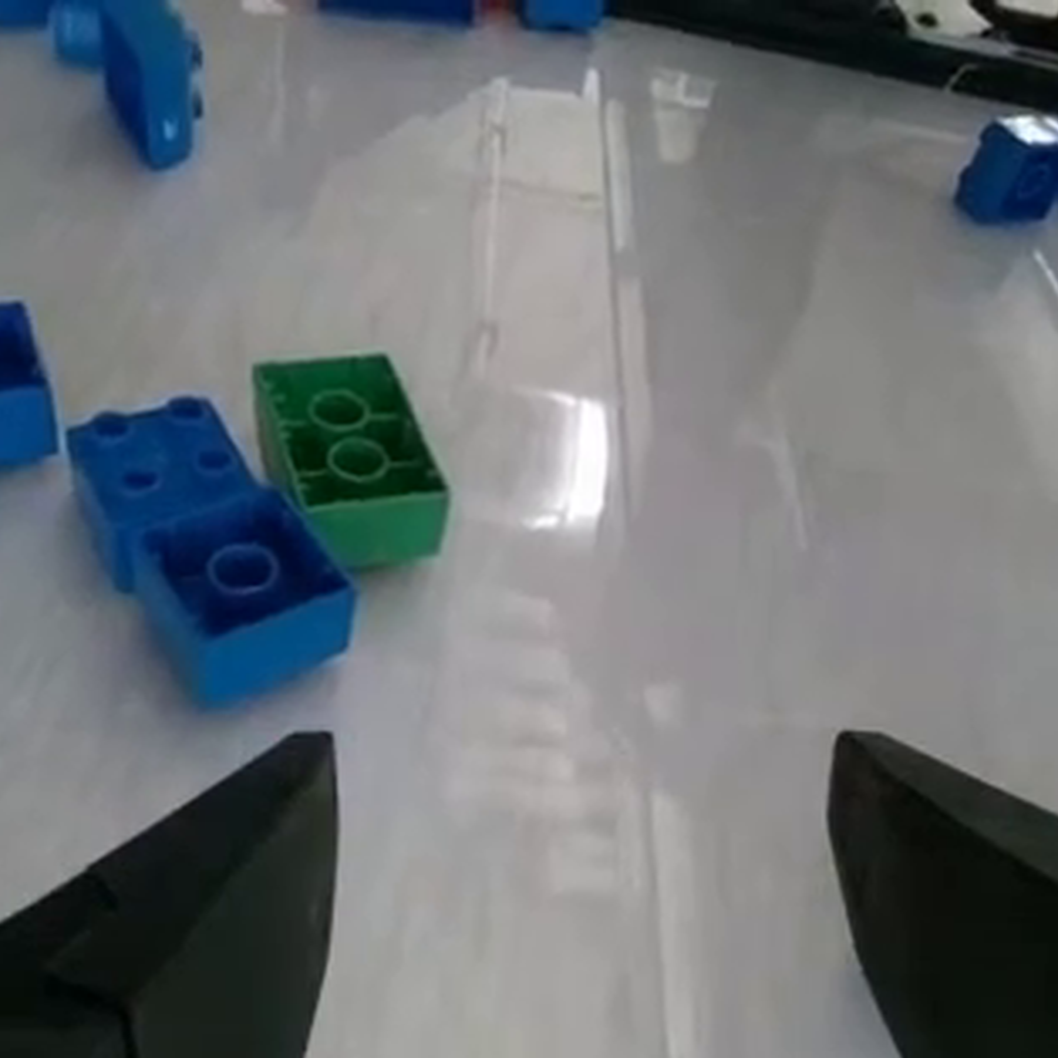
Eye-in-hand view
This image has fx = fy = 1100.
open gripper how much for the green block at pixel (x=345, y=453), in millimetres? Roughly is fine. Don't use digits.
=> thirty-five millimetres
The long blue block at pixel (x=149, y=48) and the blue two-by-several brick at pixel (x=156, y=459): which one is nearer to the camera?
=> the blue two-by-several brick
Can you tell how far the green block at pixel (x=345, y=453) is from the camera, in millimetres? Roughly is fine. Don't use digits.
=> two hundred thirty-three millimetres
What's the spatial distance between the long blue block at pixel (x=149, y=48) and the green block at pixel (x=345, y=453), in millimetres? Roughly is fine. Don't use digits.
=> one hundred sixty-seven millimetres
